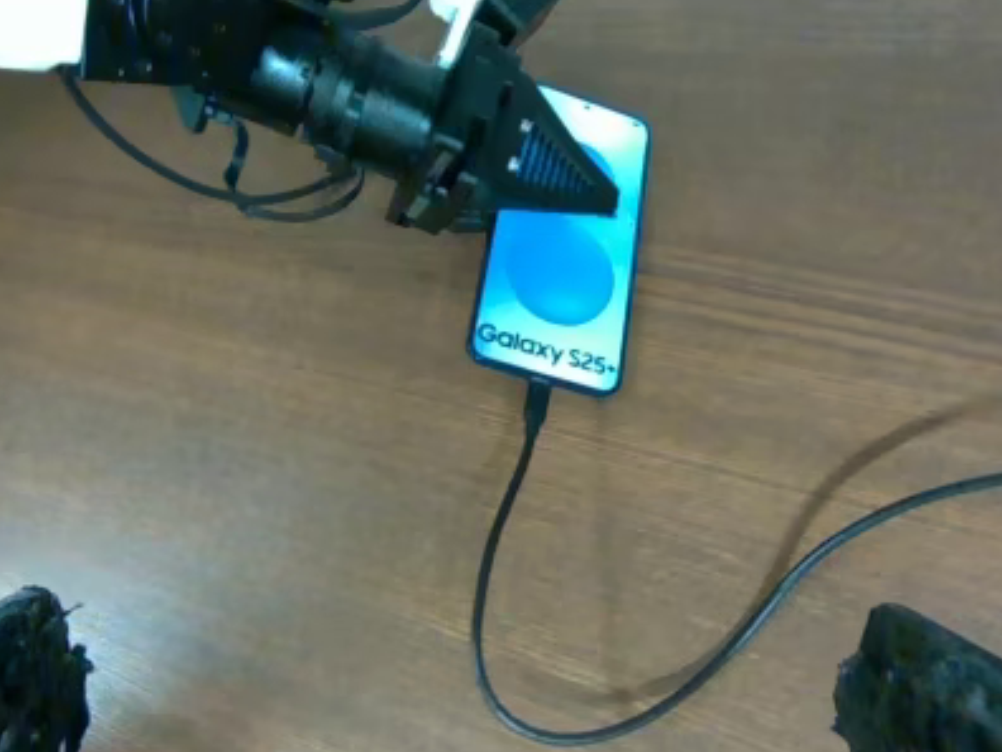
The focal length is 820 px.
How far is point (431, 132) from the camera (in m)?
0.362
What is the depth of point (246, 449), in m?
0.443
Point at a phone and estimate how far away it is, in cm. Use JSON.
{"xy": [562, 254], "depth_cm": 41.3}
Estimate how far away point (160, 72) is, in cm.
30.8
